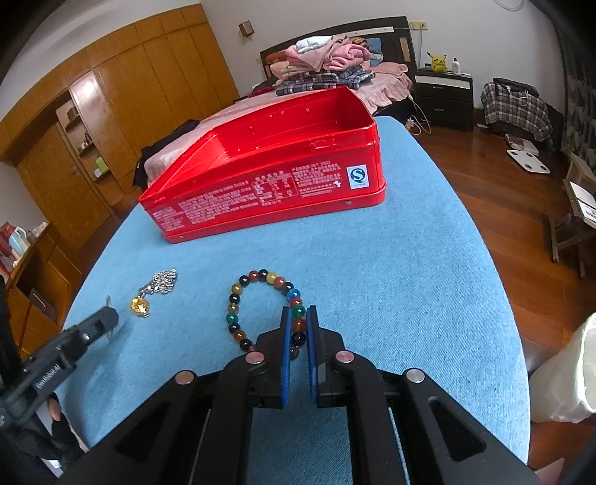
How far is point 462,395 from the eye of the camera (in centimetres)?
7.3

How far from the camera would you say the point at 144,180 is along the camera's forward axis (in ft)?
4.974

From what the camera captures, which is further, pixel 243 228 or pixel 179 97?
pixel 179 97

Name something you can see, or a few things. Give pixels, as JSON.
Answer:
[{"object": "multicoloured bead bracelet", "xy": [261, 306]}, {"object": "wooden floor", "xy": [522, 187]}, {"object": "white bag", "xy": [566, 373]}]

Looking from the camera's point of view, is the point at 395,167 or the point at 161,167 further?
the point at 161,167

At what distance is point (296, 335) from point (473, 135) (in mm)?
1988

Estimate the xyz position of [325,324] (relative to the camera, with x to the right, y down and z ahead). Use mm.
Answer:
(16, 40, 126)

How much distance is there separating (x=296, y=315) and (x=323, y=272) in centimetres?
3.6

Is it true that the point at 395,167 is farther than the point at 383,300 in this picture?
Yes

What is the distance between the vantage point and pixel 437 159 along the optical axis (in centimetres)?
108.6

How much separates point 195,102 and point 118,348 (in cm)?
358.4

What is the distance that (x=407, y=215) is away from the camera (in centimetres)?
16.2

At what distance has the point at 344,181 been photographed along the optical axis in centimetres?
16.6

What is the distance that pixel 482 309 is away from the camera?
0.316ft

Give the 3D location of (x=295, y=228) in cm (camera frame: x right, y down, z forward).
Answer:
(-0.2, -2.2, 19.0)

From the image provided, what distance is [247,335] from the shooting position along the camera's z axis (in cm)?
13.5

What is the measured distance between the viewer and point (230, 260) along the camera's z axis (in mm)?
188

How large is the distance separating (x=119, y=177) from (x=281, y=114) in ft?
10.073
